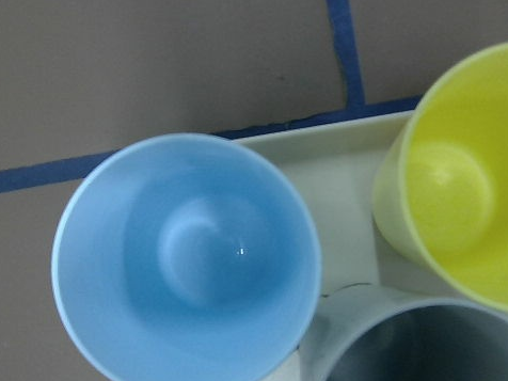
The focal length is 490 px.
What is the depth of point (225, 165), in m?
0.166
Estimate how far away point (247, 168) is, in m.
0.161
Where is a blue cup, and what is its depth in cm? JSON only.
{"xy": [186, 253], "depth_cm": 22.2}
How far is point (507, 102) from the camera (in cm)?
17.8
